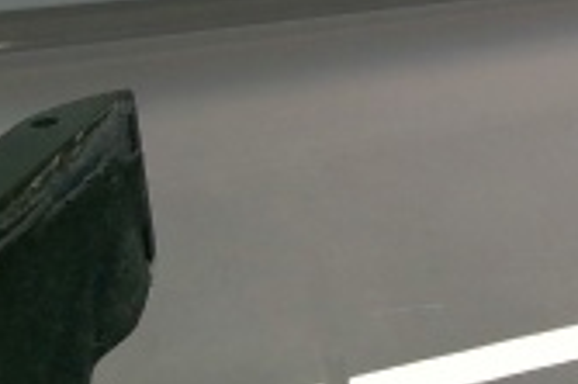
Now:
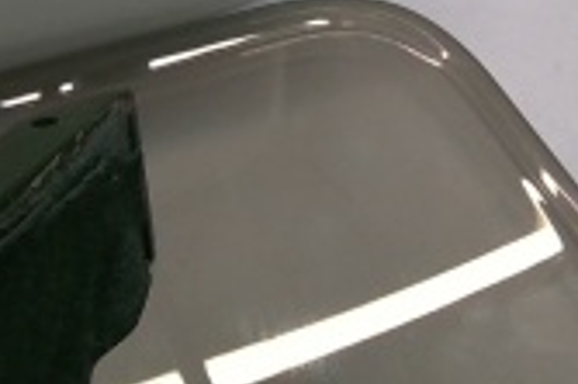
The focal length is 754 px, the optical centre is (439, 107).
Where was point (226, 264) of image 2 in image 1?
out of view
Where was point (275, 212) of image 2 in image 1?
out of view
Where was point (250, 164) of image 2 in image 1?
out of view
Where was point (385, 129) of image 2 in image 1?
out of view
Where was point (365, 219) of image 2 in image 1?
out of view
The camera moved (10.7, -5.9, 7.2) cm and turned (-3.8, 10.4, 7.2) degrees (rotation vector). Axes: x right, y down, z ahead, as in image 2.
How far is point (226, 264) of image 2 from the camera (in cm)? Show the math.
In image 1: out of view, so can't triangulate
Depth by eye ~ 14.1 cm
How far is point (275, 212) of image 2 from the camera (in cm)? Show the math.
In image 1: out of view, so can't triangulate
Depth by eye ~ 15.0 cm
